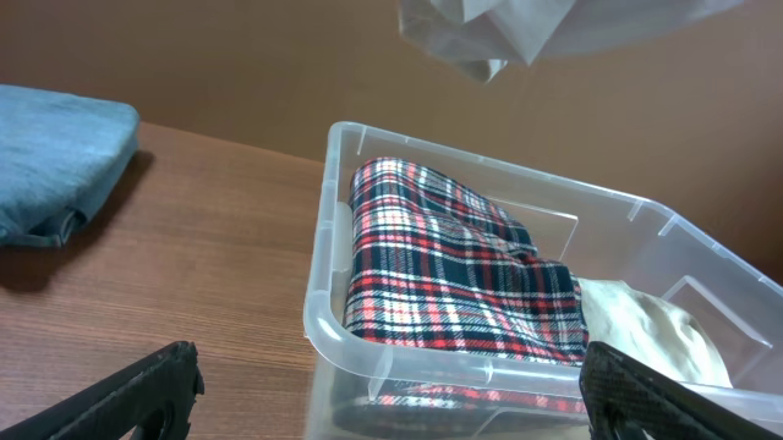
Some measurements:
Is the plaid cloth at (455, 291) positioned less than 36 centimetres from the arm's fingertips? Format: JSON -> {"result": true}
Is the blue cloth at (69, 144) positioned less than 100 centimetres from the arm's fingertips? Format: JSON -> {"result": true}
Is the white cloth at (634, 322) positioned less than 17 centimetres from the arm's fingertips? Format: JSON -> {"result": false}
